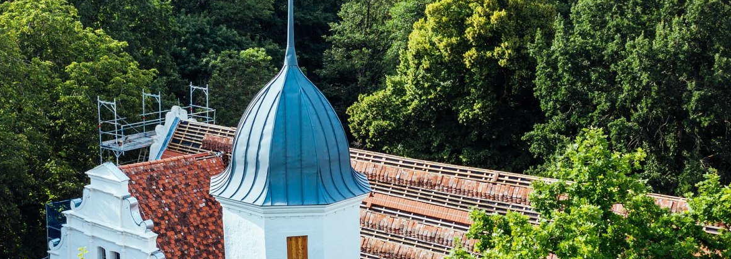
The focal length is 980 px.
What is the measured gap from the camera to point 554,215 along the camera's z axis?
23.0 meters

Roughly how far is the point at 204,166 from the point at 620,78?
19.6 meters

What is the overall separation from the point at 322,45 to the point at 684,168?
3423 cm

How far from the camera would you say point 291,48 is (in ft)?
78.9

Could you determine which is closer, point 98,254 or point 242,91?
point 98,254

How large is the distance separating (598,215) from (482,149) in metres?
28.2

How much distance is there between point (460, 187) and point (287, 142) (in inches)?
374

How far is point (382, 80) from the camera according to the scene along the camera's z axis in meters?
61.4

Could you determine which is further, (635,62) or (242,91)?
(242,91)

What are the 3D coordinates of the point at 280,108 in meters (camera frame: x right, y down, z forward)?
(-2.06, -0.51, 23.67)

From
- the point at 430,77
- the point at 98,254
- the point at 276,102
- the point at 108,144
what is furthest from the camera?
the point at 430,77

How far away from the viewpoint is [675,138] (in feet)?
137

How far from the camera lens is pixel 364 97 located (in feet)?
173

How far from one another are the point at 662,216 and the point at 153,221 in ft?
49.3

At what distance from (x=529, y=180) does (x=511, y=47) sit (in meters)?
18.1

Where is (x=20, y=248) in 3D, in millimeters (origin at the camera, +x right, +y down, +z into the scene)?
(-14524, 5012, 40911)

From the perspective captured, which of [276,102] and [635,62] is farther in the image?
[635,62]

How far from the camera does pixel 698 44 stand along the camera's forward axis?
4149cm

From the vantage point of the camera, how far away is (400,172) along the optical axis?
3288cm

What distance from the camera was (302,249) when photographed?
934 inches

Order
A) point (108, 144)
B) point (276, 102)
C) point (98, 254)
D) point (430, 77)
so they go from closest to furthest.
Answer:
point (276, 102) < point (98, 254) < point (108, 144) < point (430, 77)

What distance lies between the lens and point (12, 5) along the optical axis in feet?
155

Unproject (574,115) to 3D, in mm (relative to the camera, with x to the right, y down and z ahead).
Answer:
(9460, -645, 44230)
